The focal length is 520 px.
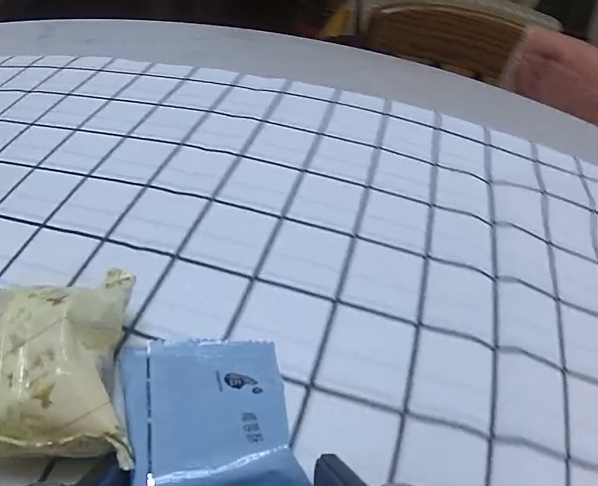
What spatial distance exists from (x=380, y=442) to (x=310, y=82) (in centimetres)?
29.9

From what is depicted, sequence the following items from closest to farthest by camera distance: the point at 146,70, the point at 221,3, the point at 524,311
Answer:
the point at 524,311, the point at 146,70, the point at 221,3

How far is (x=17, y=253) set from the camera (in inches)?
9.13

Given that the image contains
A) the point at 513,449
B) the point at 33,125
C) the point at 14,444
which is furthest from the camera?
the point at 33,125

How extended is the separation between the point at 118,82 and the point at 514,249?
11.99 inches

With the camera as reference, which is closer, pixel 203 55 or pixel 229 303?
pixel 229 303

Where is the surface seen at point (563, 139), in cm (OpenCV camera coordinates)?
(22.6, -9.7, 40.4)

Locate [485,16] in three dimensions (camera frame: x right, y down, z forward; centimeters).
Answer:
(23.5, -28.7, 58.1)

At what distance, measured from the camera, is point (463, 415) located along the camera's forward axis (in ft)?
0.638

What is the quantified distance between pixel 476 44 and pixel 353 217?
44.3cm

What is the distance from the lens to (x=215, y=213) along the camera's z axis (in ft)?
0.880

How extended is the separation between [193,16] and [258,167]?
2759 millimetres

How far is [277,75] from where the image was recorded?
408 millimetres

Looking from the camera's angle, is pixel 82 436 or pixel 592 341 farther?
pixel 592 341

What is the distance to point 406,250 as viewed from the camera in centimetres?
26.4

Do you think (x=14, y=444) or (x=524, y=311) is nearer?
(x=14, y=444)

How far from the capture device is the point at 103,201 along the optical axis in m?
0.266

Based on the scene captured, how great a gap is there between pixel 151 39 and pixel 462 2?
1.486m

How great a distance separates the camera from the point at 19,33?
1.581 ft

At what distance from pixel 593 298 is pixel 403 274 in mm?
115

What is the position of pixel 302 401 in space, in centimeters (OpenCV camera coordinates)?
(0.2, 5.9, 19.1)

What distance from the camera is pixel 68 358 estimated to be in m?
0.135

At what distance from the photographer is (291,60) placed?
1.436ft
